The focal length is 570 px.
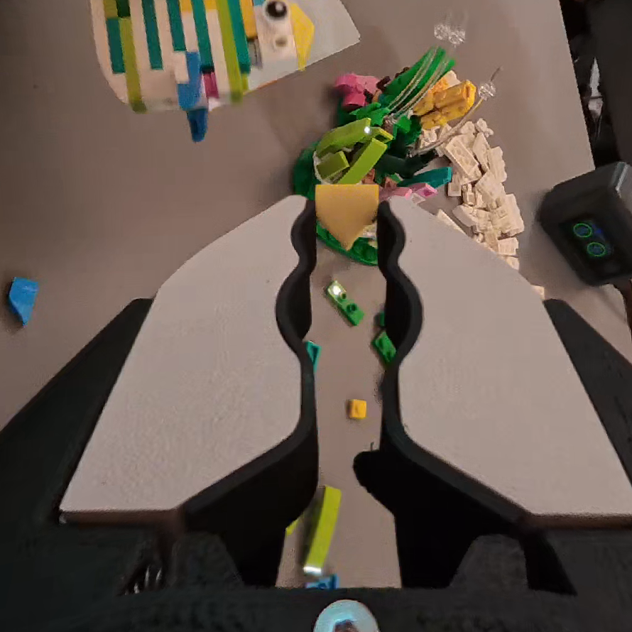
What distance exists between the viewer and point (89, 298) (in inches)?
8.73

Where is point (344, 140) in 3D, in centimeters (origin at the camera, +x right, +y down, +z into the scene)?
(1.4, -8.2, 25.1)

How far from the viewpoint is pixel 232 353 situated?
8.7 centimetres

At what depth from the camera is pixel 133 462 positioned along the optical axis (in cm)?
7.4

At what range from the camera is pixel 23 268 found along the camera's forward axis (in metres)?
0.211

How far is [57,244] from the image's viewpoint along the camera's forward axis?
0.715 feet

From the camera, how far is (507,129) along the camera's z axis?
39.8 centimetres

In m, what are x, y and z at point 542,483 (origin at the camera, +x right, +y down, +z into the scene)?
(0.027, 0.019, 0.069)

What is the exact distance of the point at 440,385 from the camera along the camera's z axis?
0.265ft

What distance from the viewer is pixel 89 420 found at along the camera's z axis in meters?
0.079

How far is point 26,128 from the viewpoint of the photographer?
0.711 ft
